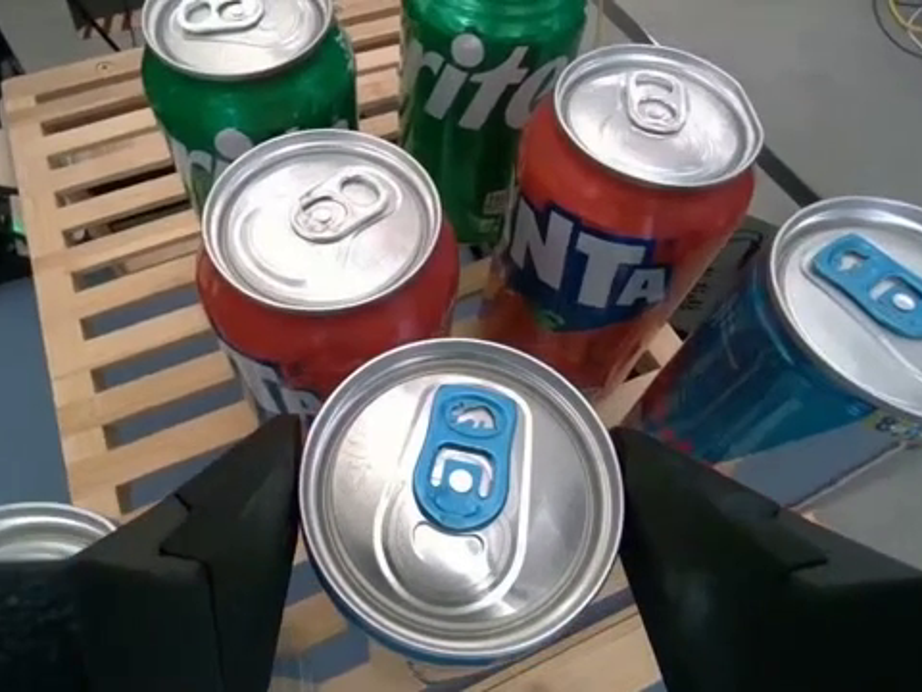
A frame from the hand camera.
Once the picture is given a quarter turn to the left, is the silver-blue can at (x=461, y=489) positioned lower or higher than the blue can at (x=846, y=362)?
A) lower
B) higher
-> A
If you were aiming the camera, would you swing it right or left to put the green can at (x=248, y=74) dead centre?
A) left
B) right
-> A
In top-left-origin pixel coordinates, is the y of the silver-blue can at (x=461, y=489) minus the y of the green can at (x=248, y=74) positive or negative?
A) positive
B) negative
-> A
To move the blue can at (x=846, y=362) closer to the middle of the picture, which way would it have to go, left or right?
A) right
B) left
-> B
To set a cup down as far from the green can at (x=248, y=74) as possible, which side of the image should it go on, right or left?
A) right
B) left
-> A
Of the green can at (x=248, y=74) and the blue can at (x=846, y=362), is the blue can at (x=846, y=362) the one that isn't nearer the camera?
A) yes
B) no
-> B
